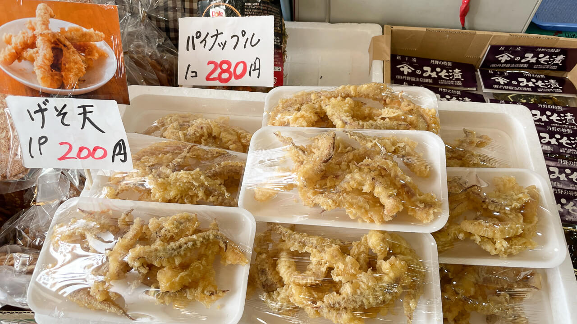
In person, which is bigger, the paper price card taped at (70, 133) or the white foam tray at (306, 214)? The white foam tray
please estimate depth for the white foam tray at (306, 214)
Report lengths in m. Approximately 0.392 metres
